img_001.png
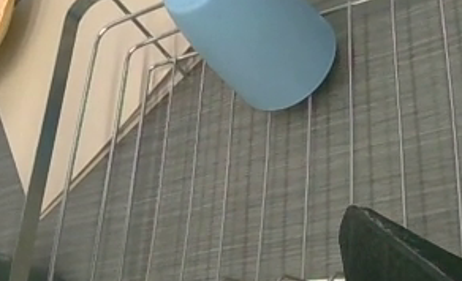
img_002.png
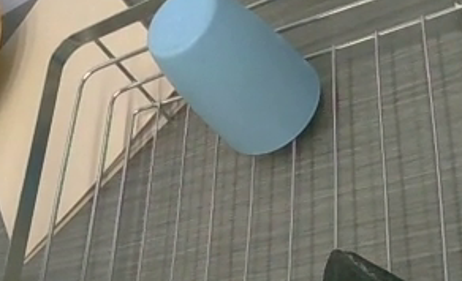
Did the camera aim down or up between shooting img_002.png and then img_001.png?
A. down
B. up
A
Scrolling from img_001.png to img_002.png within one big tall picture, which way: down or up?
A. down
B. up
B
